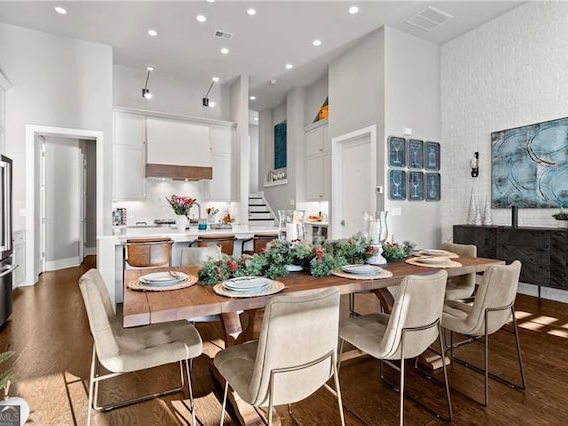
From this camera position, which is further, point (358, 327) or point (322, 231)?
point (322, 231)

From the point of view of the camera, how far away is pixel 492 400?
79.6 inches

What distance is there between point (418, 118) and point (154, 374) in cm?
510

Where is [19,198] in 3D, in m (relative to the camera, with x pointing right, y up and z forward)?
(-3.99, 0.22, 4.89)

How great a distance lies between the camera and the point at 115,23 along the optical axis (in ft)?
15.9

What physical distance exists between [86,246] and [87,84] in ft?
13.5

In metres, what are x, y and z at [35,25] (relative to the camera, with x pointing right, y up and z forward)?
(-3.74, 2.82, 4.88)

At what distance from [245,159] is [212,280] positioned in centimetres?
551

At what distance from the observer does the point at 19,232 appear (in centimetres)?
462

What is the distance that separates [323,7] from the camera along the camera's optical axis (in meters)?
4.50

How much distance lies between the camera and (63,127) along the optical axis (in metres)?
5.18

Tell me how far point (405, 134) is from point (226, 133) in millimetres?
3793

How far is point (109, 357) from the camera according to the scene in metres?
1.55

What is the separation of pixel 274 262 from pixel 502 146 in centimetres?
433

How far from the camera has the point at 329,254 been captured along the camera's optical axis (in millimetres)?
2109

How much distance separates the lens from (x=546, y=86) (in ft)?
14.0

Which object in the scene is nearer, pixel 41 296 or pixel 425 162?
pixel 41 296

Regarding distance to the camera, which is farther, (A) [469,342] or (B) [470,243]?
(B) [470,243]

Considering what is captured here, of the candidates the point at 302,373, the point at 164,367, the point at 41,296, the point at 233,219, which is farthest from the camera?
the point at 233,219

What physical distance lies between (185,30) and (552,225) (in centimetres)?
578

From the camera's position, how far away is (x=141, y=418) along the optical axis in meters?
1.84

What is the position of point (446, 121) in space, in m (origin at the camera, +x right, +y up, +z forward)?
(2.69, 1.52, 5.52)

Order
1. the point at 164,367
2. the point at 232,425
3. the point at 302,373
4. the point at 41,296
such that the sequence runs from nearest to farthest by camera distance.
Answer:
1. the point at 302,373
2. the point at 232,425
3. the point at 164,367
4. the point at 41,296
